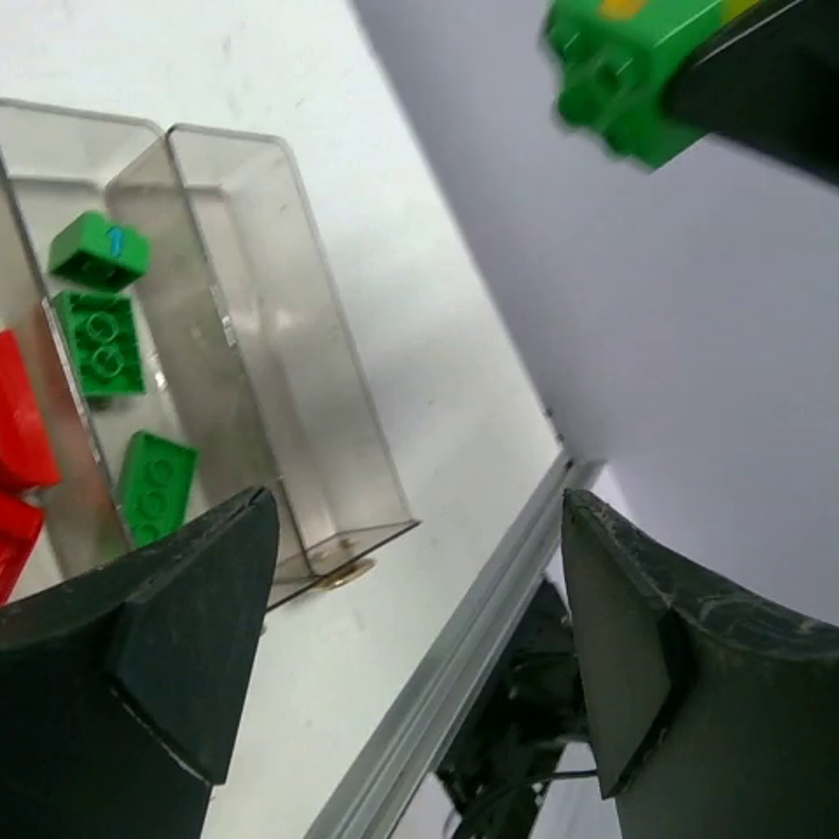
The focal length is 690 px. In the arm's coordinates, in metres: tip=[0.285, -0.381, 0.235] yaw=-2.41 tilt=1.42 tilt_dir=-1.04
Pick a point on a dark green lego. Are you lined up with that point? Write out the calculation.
Dark green lego: pixel (158, 476)
Where the gripper would land if lowered straight down: (1, 608)
Offset right in the picture ≈ 0.049 m
Offset up in the picture ≈ 0.068 m
Picture right, in the arm's axes = (cos(yaw), sin(yaw)) = (cos(-2.41), sin(-2.41)) = (-0.744, -0.668)
Picture up, in the arm's axes = (-sin(yaw), cos(yaw)) = (0.668, -0.744)
Move = offset right × picture right + offset up × picture up = 0.049 × (-0.744, -0.668) + 0.068 × (0.668, -0.744) = (0.009, -0.083) m
Goal = tip + move = (0.285, -0.381) + (0.009, -0.083) = (0.294, -0.464) m
Length of the move = √(0.009² + (-0.083)²) = 0.083 m
Lined up (within 0.02 m)? 0.083 ≥ 0.02, so no
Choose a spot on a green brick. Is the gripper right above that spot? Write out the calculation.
Green brick: pixel (102, 254)
Where the gripper would land if lowered straight down: (1, 608)
Offset right in the picture ≈ -0.010 m, after correcting for the viewing angle (in raw pixels, the point is right of the landing spot)
Offset up in the picture ≈ 0.150 m
Picture right, in the arm's axes = (cos(yaw), sin(yaw)) = (cos(-2.41), sin(-2.41)) = (-0.744, -0.668)
Picture up, in the arm's axes = (-sin(yaw), cos(yaw)) = (0.668, -0.744)
Move = offset right × picture right + offset up × picture up = -0.010 × (-0.744, -0.668) + 0.150 × (0.668, -0.744) = (0.108, -0.105) m
Goal = tip + move = (0.285, -0.381) + (0.108, -0.105) = (0.393, -0.486) m
Length of the move = √(0.108² + (-0.105)²) = 0.151 m
Lined up (within 0.02 m)? 0.151 ≥ 0.02, so no
